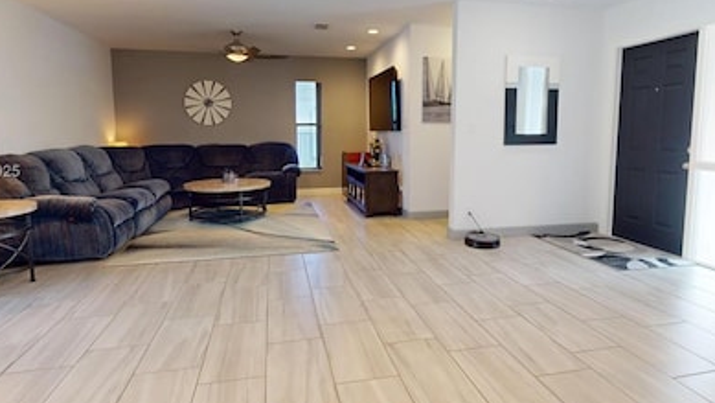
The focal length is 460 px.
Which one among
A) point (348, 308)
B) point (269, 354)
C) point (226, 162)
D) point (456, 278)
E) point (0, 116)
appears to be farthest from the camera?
point (226, 162)

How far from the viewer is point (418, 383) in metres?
2.17

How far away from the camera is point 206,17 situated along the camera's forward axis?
519 centimetres

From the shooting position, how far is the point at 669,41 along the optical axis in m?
4.03

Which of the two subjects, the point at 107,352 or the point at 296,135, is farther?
the point at 296,135

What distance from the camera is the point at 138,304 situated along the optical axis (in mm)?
3171

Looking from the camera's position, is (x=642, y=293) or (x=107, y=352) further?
(x=642, y=293)

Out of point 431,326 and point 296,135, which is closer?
point 431,326

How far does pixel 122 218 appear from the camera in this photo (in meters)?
4.41

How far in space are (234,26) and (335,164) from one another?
3.28 metres

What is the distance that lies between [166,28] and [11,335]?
432 cm

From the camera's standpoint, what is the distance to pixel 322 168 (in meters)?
8.33

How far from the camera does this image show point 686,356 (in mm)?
2384

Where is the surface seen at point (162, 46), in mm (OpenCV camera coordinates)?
(-3061, -2457, 7211)

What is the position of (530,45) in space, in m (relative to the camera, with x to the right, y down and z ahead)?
(1.85, -1.68, 4.74)

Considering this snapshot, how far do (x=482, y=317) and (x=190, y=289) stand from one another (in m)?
2.07

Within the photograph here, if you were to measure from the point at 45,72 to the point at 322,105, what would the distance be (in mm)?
4096

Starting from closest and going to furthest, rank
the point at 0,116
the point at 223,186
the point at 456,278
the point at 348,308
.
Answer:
the point at 348,308 < the point at 456,278 < the point at 0,116 < the point at 223,186

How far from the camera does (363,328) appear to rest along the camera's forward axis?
2757 millimetres

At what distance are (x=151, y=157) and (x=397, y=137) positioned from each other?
3806 mm

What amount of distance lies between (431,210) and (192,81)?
15.3ft

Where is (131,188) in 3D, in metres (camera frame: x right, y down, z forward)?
(-2.66, -0.17, 5.53)

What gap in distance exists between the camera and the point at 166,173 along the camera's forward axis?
23.5ft
